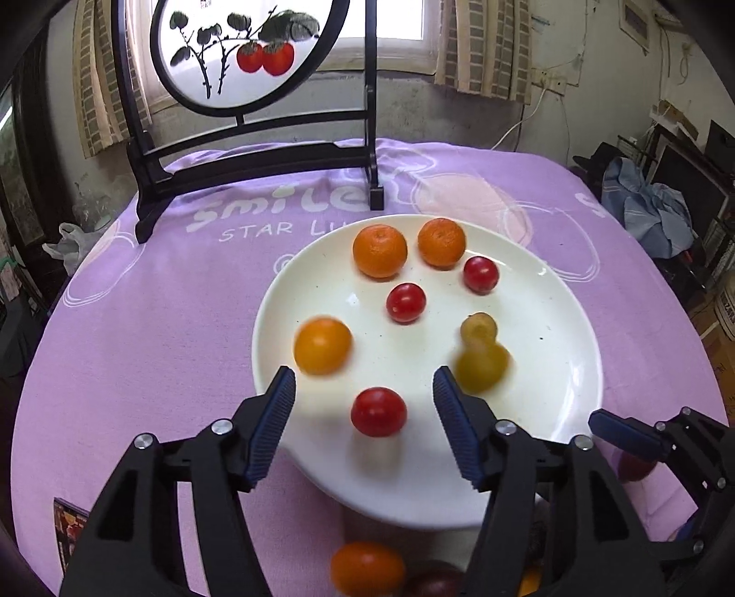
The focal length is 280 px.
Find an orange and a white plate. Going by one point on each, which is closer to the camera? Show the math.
Orange: pixel (379, 247), depth: about 22.1 cm
White plate: pixel (404, 479), depth: about 13.8 cm
Compare the depths: 13.8 < 22.1
Answer: white plate
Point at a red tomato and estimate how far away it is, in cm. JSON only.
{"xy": [379, 413], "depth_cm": 14.2}
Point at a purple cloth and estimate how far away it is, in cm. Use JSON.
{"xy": [146, 340], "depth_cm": 20.1}
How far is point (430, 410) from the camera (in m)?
0.170
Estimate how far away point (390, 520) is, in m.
0.103
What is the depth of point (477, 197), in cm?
33.4
